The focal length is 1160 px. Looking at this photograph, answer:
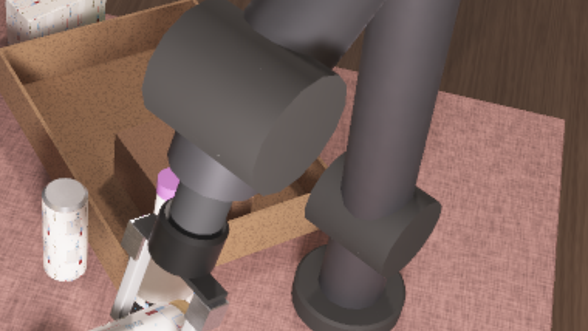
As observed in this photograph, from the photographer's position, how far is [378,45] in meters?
1.065

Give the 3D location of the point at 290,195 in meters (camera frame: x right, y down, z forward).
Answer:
(-0.005, 0.040, 1.528)

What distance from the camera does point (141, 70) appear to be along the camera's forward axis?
165.6cm

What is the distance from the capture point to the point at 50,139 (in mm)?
1440

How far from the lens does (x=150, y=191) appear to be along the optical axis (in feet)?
4.643

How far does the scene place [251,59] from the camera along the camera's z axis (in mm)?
817

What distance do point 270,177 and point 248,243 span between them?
0.599 m

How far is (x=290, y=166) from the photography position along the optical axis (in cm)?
85.8

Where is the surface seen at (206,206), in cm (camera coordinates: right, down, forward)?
(-6.8, 3.2, 89.8)

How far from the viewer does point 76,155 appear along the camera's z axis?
59.90 inches

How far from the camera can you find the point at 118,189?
1.490 m

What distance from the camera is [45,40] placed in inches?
61.72

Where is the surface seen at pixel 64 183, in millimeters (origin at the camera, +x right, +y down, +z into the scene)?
(-262, 19, 1308)
